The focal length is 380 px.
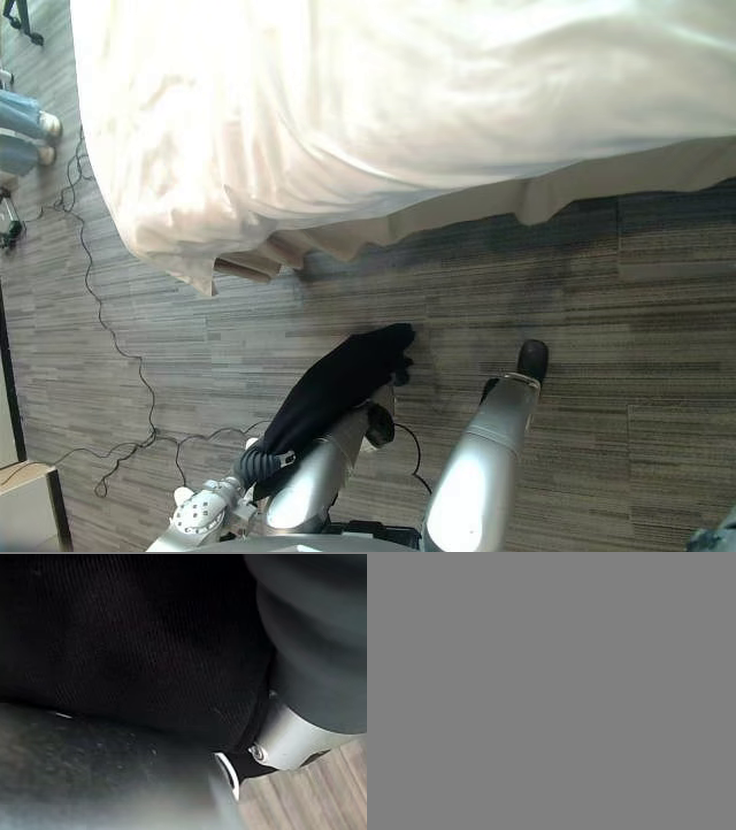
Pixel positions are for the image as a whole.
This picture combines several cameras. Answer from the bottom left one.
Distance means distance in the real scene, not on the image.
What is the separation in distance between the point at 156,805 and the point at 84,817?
23 mm

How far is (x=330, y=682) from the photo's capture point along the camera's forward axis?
74 mm

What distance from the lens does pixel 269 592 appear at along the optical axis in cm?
6.9

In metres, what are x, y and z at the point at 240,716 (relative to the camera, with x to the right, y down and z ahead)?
(0.012, 0.005, 0.081)

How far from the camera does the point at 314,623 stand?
2.57 inches

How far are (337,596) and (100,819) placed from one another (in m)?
0.080

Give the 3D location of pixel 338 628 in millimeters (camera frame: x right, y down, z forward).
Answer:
(25, -10, 62)

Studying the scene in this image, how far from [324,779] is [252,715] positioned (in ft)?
2.079

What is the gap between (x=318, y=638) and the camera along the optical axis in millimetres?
68

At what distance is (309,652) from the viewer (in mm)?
71

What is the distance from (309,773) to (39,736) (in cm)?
61.6

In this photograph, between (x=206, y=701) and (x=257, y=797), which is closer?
(x=206, y=701)

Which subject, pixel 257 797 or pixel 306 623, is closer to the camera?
pixel 306 623

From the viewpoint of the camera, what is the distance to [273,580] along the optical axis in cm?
6.4

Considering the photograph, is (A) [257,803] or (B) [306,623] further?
(A) [257,803]

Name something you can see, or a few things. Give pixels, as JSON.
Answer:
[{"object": "black cloth", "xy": [79, 627]}]

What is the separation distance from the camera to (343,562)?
0.056 metres

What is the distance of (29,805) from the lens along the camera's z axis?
0.286 ft
